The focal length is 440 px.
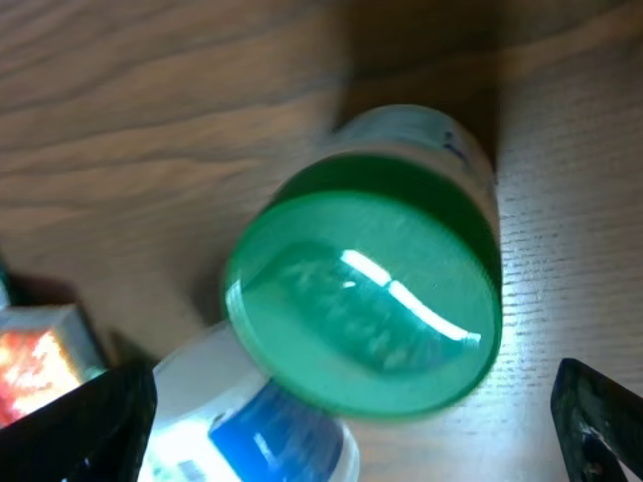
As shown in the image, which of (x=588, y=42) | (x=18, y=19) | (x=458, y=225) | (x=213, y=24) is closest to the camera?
(x=458, y=225)

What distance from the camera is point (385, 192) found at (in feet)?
0.273

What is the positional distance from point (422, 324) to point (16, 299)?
0.932 feet

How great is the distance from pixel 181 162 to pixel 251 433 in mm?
117

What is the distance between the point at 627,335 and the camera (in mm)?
169

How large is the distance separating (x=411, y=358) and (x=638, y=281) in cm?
11.8

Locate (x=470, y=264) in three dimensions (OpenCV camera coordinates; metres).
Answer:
(0.029, 0.005, 0.083)

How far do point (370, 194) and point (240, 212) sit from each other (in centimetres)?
12.5

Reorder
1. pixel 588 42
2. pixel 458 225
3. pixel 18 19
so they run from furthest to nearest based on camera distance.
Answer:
pixel 18 19 > pixel 588 42 > pixel 458 225

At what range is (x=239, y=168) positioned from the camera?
7.44 inches

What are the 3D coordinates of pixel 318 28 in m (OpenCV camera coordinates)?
(-0.001, -0.074, 0.151)

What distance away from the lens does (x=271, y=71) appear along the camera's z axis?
0.164 meters

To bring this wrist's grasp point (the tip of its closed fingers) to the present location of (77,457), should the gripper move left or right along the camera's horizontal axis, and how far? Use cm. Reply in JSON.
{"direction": "left", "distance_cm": 4.1}

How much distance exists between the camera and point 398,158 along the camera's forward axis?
9.3 centimetres

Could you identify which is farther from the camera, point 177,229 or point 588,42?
point 177,229

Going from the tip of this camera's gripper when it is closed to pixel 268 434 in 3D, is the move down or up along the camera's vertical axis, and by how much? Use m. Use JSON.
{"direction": "down", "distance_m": 0.037}

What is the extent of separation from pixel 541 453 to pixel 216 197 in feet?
0.672

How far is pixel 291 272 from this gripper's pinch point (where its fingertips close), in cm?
3.0

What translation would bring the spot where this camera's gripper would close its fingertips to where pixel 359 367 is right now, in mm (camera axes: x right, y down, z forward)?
(3, -5, 7)

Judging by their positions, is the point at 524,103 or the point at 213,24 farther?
the point at 213,24

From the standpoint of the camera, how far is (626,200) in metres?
0.145

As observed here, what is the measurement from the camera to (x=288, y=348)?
106 millimetres

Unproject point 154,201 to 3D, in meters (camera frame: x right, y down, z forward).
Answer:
(-0.079, -0.019, 0.212)

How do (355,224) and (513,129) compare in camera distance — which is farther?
(513,129)

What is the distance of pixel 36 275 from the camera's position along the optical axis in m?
0.269

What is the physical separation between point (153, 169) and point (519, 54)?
15.8 centimetres

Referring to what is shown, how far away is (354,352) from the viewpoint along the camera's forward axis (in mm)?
101
